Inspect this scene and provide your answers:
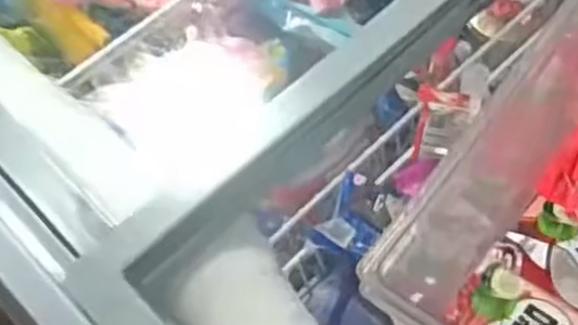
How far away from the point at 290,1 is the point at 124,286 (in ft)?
1.412

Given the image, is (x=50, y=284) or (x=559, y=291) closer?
(x=559, y=291)

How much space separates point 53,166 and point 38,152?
0.75 inches

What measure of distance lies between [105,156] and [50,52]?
301 millimetres

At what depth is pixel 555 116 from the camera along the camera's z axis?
47.1 centimetres

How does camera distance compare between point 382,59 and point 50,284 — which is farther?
point 382,59

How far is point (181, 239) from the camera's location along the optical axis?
0.535 metres

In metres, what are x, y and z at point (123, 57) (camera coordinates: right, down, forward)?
(-0.159, -0.102, 0.812)

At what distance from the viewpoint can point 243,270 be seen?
533 mm

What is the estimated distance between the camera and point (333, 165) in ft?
2.356

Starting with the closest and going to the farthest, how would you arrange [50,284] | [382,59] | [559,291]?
[559,291] → [50,284] → [382,59]

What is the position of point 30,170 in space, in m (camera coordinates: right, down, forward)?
(-0.179, 0.006, 0.596)

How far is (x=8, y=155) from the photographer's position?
0.606m

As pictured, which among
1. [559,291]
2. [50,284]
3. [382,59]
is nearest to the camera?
[559,291]

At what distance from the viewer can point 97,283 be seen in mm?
518

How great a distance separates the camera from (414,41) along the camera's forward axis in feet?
1.926

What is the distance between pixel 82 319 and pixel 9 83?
24.0 cm

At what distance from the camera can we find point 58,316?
0.515m

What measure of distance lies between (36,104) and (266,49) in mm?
245

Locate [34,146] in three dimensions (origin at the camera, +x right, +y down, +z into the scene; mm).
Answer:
(-184, -12, 619)

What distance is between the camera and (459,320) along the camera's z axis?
0.419m

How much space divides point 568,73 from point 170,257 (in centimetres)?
27.8
